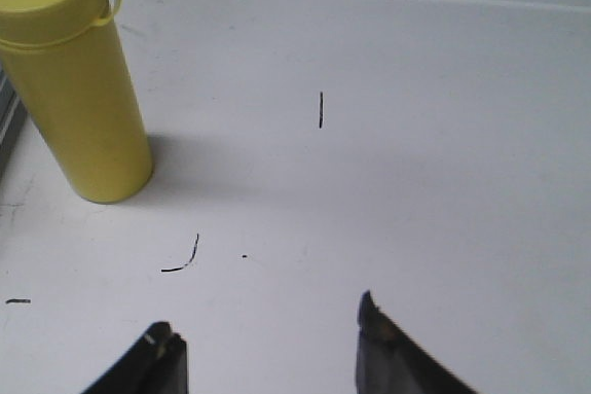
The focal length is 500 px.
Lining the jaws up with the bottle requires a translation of 4.0 inches to the left and 2.7 inches up.
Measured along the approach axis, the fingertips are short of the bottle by 6.0 inches.
